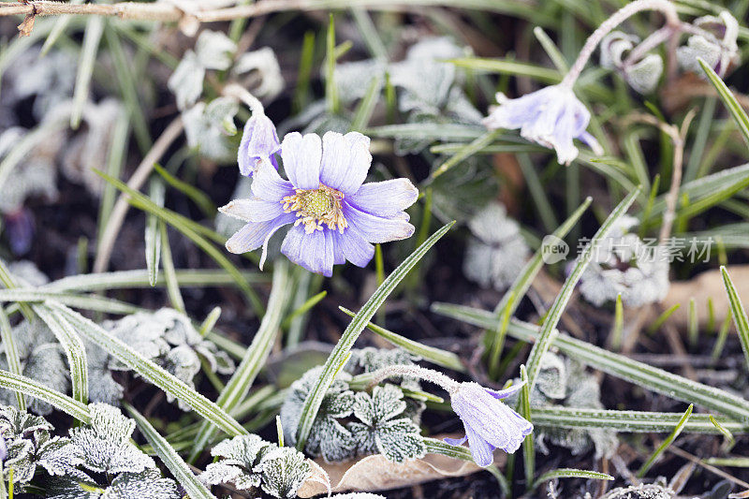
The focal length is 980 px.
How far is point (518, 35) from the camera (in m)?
0.272
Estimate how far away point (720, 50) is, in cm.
21.0
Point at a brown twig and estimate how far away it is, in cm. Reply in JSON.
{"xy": [134, 184], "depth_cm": 23.8}
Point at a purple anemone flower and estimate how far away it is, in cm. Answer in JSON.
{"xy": [323, 203], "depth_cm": 19.2}
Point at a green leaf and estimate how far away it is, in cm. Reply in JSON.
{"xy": [353, 336], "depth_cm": 18.5}
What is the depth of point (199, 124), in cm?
21.9
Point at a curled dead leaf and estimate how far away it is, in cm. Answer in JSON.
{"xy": [385, 473], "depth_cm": 19.1}
